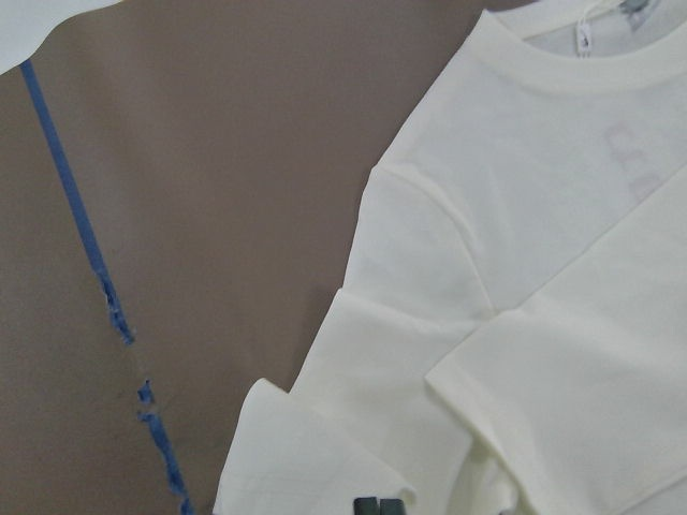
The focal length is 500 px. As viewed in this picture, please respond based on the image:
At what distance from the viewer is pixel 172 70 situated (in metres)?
0.379

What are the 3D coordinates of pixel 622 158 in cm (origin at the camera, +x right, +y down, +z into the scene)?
(17.2, -6.3, 30.8)

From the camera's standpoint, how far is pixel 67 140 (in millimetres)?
380

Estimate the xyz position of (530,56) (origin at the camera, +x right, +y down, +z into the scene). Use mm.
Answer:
(125, -137, 333)

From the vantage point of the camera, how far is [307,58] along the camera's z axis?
363 millimetres

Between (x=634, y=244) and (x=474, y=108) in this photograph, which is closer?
(x=634, y=244)

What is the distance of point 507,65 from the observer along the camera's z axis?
0.334m

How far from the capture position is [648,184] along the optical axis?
30.1 cm

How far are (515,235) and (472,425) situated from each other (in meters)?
0.116

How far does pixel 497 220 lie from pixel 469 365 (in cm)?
9.1

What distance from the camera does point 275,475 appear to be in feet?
0.712

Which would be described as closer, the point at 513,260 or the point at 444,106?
the point at 513,260

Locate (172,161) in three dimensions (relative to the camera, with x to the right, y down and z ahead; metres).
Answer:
(-0.124, -0.071, 0.360)

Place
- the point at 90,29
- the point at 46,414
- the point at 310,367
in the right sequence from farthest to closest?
the point at 90,29 → the point at 46,414 → the point at 310,367

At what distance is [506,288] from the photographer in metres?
0.299

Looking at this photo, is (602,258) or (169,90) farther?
(169,90)

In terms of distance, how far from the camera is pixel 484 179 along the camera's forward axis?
31.9 cm

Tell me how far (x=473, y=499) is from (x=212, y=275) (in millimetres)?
210

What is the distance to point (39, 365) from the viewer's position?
0.339 meters

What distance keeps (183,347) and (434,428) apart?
0.167 m

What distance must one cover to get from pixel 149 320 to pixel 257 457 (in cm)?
15.2

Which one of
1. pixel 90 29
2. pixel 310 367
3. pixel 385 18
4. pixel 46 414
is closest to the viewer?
pixel 310 367

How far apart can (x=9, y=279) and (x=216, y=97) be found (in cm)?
20.0
